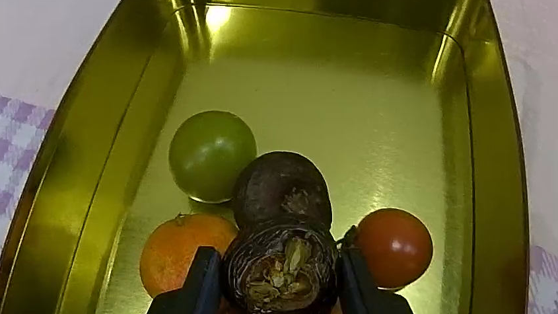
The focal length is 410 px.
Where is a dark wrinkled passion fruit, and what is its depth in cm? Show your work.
Location: (277, 274)
Edge pixels: (222, 276), (335, 276)
Size in pixels = 335 - 222 = 113 px
Real size: about 3.1 cm
Depth = focal length * real size / size in pixels = 410 * 3.1 / 113 = 11.2 cm
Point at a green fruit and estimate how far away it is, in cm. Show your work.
Location: (211, 145)
Edge pixels: (185, 193), (234, 114)
Size in pixels = sqrt((234 - 185)^2 + (193 - 114)^2) = 93 px
Real size: about 3.7 cm
Depth = focal length * real size / size in pixels = 410 * 3.7 / 93 = 16.3 cm
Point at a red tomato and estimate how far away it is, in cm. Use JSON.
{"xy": [395, 244], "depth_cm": 13.9}
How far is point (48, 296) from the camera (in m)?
0.144
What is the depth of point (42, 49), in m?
0.232
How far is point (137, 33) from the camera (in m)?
0.193
